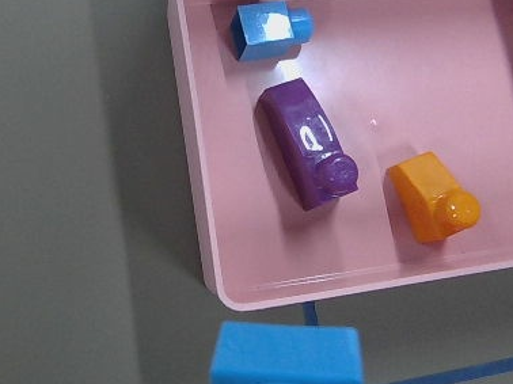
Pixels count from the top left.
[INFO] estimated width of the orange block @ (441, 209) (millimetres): 43
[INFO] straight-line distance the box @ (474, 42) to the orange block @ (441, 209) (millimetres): 170
